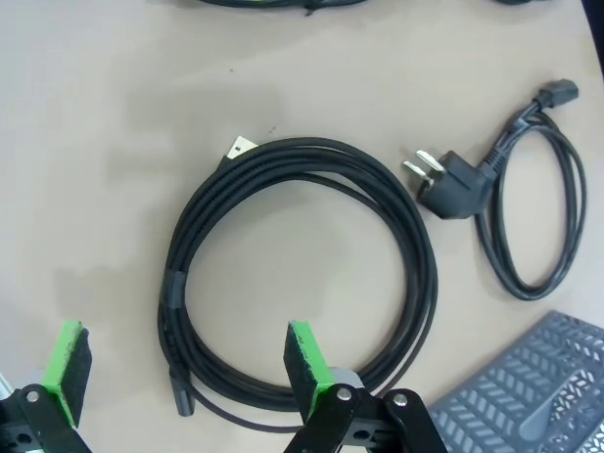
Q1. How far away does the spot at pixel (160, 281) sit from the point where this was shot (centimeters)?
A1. about 18.1 cm

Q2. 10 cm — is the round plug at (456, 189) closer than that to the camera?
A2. no

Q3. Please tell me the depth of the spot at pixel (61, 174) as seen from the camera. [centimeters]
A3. about 15.5 cm

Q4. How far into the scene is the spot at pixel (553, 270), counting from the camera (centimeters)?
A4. about 27.1 cm

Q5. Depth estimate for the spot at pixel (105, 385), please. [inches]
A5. about 7.2 in

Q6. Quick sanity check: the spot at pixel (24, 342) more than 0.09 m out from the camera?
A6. yes

